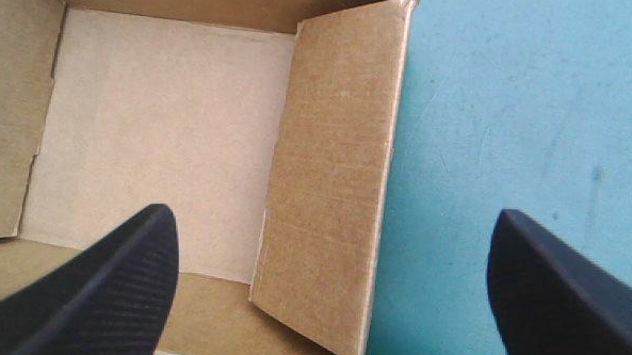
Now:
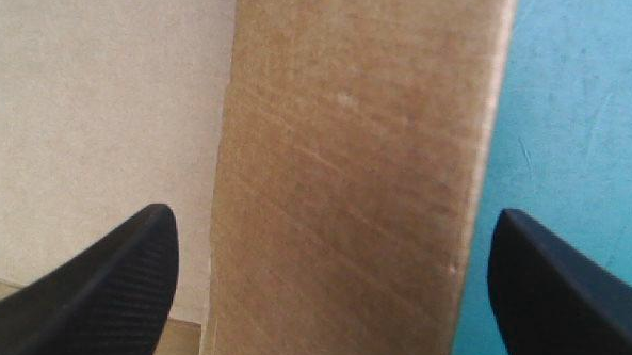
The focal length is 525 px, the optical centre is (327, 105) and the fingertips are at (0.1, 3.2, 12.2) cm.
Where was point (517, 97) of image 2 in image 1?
[439, 131]
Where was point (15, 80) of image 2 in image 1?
[145, 123]
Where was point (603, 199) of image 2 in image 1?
[490, 191]
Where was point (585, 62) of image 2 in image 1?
[474, 112]
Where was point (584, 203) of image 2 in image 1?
[480, 193]
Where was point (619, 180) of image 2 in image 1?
[498, 179]
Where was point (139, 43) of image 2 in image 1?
[223, 101]
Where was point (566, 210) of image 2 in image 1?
[470, 197]
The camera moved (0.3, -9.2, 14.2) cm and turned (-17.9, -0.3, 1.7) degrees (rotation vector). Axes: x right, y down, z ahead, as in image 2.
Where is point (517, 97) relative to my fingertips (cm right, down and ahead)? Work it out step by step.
Same point in image 1: (439, 131)
Lens distortion: small
With the camera's turn undone = (439, 131) rotated by (17.9, 0.3, -1.7) degrees = (444, -40)
Disparity in y = -40 - 97 = -137 px
Pixels from centre = -40 - 105 = -145 px
Depth = (focal length * move down - pixels from centre * move ahead) / disparity = (525 * (-9.2) - (-145) * 14.2) / (-137) = (-4830 - (-2059)) / (-137) = -2771 / (-137) = 20.2 cm
Right of the camera = (x - centre x) * depth / focal length = (517 - 327) * 20.2 / 525 = 7.3 cm
Down from the camera = (y - centre y) * depth / focal length = (97 - 105) * 20.2 / 525 = -0.3 cm
From the fingertips = (right, down, depth) - fingertips = (7.3, -0.3, 20.2) - (0.1, 3.2, 12.2) = (7.2, -3.5, 8.0) cm
Between the fingers? no
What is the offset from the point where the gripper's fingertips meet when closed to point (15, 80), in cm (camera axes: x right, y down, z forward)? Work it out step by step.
Same point in image 1: (145, 123)
Lens distortion: small
With the camera's turn undone = (145, 123) rotated by (17.9, 0.3, -1.7) degrees = (139, -39)
Disparity in x = 139 - 15 = 124 px
Pixels from centre = 139 - 327 = -188 px
Depth = (focal length * move right - pixels from centre * move ahead) / disparity = (525 * 0.3 - (-188) * 14.2) / 124 = (157.5 - (-2669.6)) / 124 = 2827.1 / 124 = 22.8 cm
Right of the camera ~ -13.4 cm
Down from the camera ~ -1.1 cm
From the fingertips = (right, down, depth) - fingertips = (-13.4, -1.1, 22.8) - (0.1, 3.2, 12.2) = (-13.5, -4.3, 10.6) cm
Between the fingers? no
